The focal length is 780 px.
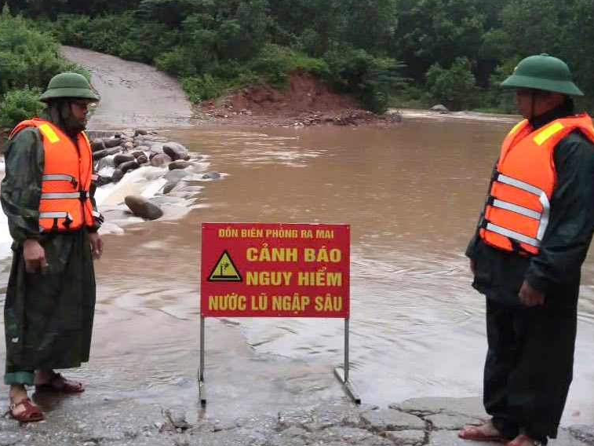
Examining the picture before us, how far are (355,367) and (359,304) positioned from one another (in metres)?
1.71

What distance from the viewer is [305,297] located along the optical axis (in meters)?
4.73

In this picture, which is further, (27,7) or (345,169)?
(27,7)

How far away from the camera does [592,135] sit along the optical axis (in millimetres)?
3553

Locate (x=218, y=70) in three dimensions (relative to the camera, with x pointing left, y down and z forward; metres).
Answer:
(3.50, -6.81, 34.87)

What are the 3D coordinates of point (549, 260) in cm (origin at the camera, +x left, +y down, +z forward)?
(-108, 16, 342)

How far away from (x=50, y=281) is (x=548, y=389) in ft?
8.40

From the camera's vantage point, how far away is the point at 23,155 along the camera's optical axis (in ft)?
13.1

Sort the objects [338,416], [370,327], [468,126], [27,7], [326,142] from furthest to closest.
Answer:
[27,7] → [468,126] → [326,142] → [370,327] → [338,416]

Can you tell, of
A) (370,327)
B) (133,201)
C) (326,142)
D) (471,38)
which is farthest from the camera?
(471,38)

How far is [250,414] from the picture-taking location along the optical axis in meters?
4.22

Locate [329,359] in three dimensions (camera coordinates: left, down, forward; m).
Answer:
(-0.22, 0.94, 5.41)

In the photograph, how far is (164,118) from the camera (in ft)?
91.8

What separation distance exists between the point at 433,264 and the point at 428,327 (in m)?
2.42

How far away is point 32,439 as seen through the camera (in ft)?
12.4

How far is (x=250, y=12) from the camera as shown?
35.5m

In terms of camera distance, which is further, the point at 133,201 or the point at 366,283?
the point at 133,201

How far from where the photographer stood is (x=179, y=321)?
6.16 metres

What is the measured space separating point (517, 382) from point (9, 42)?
24.8m

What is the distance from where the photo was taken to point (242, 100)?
109ft

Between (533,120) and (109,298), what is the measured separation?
4.27m

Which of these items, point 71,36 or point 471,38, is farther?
point 471,38

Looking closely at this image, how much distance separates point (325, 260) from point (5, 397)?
200 centimetres
